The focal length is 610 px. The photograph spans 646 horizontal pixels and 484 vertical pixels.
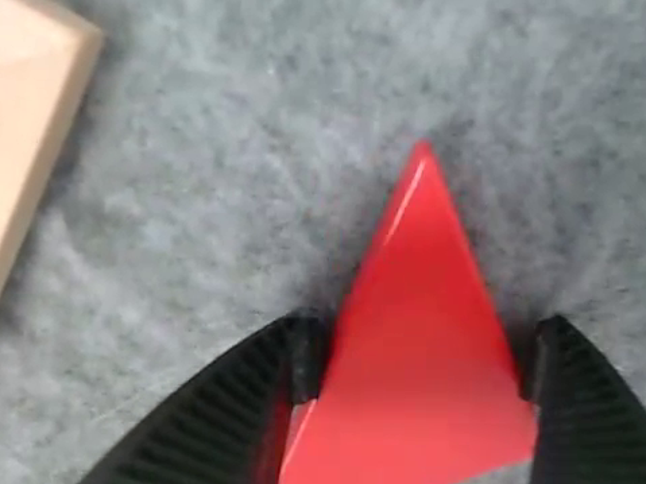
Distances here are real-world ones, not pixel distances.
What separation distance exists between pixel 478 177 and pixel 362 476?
64 millimetres

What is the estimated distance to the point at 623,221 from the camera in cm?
10.6

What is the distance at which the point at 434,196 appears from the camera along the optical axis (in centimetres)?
9.8

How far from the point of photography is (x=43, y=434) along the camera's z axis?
130 mm

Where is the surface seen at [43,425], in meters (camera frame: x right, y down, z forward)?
(-0.057, 0.037, 0.129)

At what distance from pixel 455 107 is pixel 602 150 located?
0.086 feet

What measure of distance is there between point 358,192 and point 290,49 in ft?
0.09

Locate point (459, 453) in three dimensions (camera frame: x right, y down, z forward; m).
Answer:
(0.027, 0.041, 0.120)

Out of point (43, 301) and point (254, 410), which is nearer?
point (254, 410)

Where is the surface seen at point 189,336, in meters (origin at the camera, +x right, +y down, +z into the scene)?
(-0.026, 0.018, 0.120)

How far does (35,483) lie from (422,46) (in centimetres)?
12.0

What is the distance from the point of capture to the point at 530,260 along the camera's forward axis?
0.11 m

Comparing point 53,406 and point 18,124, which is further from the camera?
point 53,406

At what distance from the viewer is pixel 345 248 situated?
11.1cm

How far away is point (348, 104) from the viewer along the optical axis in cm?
10.0

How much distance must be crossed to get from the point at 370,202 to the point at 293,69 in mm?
26

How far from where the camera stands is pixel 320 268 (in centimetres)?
11.3

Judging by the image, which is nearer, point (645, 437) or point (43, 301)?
point (645, 437)

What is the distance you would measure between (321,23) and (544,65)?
0.04 meters

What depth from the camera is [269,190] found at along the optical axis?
0.11 meters

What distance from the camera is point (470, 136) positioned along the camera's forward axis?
101 millimetres
